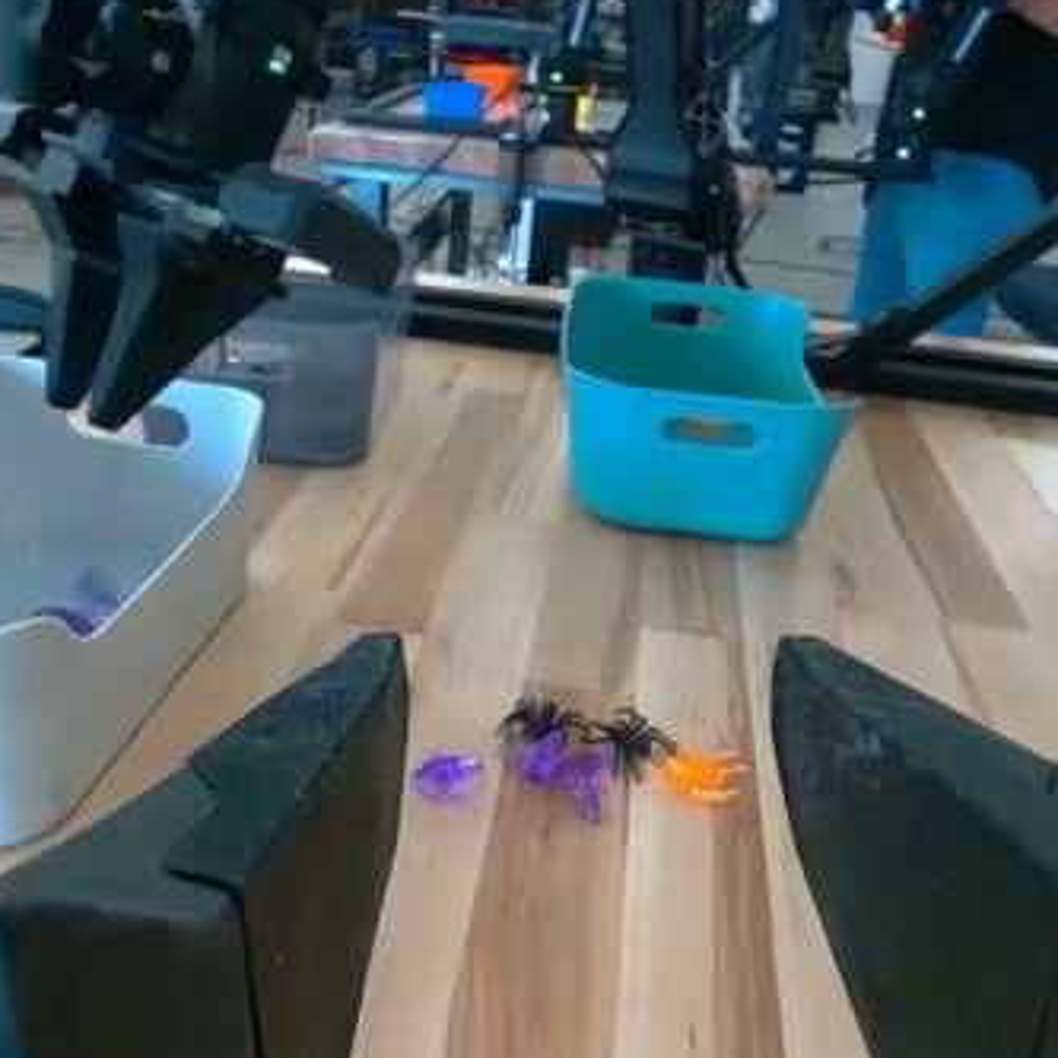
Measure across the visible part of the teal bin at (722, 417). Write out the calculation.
Physical size ≈ 12.9 cm
Edge pixels: (569, 395), (847, 426)
Apparent size = √((847 − 569)² + (426 − 395)²) = 280 px
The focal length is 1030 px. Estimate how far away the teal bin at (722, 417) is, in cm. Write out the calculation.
Depth = focal length × physical size / apparent size = 1030 × 12.9 / 280 = 47.5 cm
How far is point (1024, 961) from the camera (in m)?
0.064
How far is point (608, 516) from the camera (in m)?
0.517
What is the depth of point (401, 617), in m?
0.433
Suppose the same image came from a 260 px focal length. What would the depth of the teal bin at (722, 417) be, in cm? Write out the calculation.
Depth = focal length × physical size / apparent size = 260 × 12.9 / 280 = 12.0 cm
